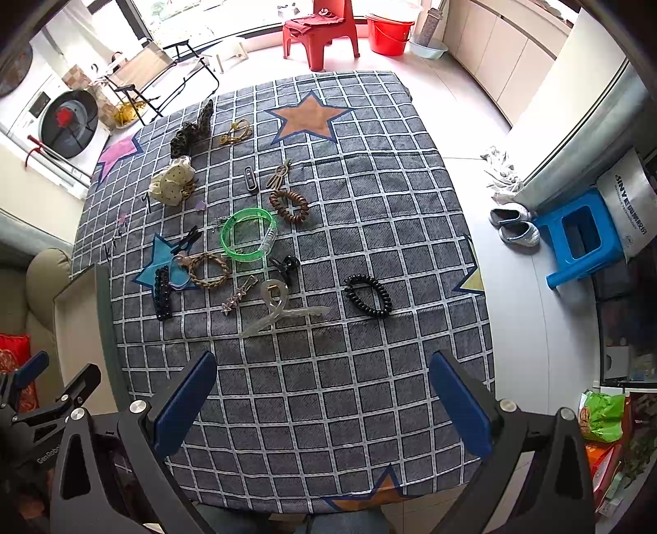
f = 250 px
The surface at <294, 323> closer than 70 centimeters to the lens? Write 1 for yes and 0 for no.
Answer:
1
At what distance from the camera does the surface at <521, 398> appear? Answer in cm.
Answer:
71.8
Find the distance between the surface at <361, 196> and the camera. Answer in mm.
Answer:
330
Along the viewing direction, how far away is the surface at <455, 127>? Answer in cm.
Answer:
101.3
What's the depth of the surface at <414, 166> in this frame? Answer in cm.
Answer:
33.8
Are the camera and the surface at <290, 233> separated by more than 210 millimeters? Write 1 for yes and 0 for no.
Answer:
1
